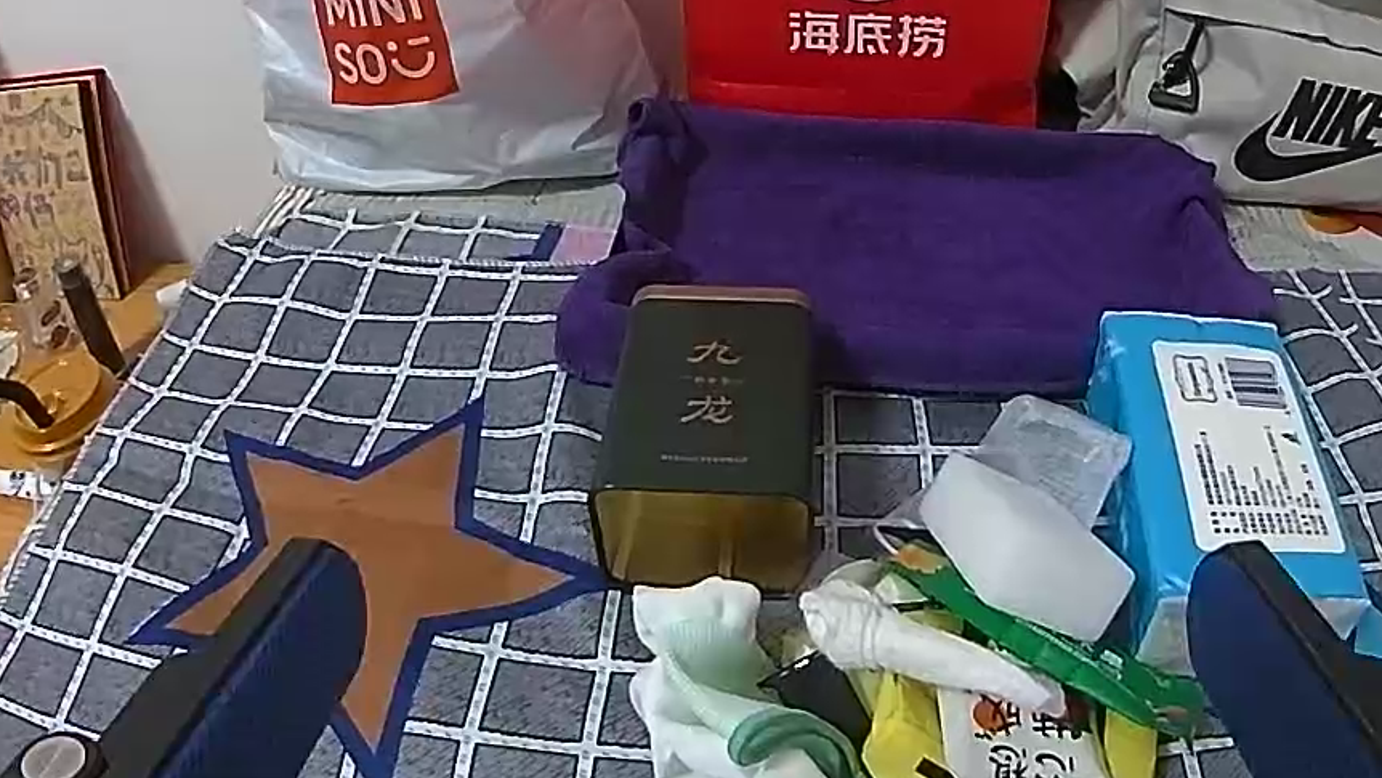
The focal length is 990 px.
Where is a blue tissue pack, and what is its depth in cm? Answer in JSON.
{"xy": [1236, 451], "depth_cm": 35.6}
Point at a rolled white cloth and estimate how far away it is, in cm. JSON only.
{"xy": [890, 637], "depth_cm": 28.1}
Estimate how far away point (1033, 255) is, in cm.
55.6
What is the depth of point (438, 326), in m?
0.49
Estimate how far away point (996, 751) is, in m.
0.27
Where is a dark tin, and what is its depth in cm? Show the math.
Pixel: (709, 435)
Endpoints: (603, 435), (818, 440)
Size in the image = sqrt((818 - 603)^2 + (440 - 435)^2) = 215 px
Real size: about 7.9 cm
Distance = focal length * real size / size in the image = 990 * 7.9 / 215 = 36.4 cm
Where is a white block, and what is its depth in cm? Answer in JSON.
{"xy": [1030, 539], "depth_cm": 31.5}
